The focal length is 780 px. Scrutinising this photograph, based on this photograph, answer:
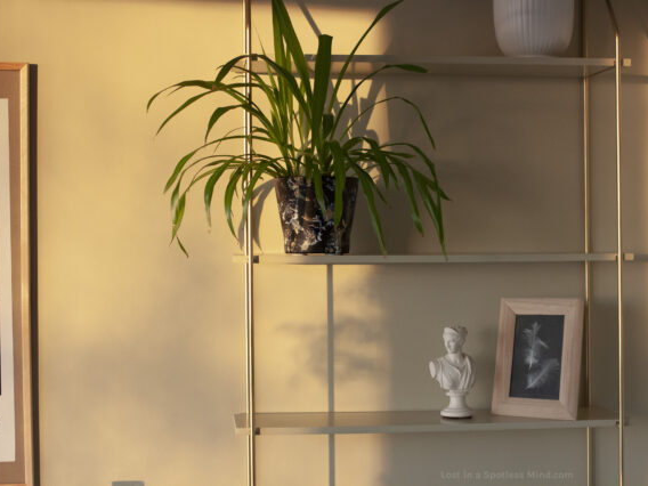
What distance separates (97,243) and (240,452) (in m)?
0.70

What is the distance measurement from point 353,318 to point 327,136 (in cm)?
52

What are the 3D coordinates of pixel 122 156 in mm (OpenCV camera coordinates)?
(-555, -237, 2150)

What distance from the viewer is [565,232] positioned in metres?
2.26

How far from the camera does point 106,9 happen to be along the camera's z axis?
2140 mm

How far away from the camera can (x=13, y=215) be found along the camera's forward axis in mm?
2106

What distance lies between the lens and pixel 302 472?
220 cm

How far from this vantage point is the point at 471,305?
2238mm

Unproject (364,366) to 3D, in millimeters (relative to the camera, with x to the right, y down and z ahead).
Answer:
(114, 350, 2207)

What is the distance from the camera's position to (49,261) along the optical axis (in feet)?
7.00

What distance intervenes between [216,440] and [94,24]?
120cm

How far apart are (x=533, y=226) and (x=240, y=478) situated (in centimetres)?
110

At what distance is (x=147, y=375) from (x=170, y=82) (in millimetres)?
813

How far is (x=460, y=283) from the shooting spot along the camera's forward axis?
224cm

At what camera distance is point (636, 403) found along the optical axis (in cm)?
222

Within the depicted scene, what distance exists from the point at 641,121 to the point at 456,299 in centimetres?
71

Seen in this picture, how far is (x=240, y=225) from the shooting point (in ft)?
7.10

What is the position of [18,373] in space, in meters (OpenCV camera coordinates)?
(-0.82, 0.35, 2.11)
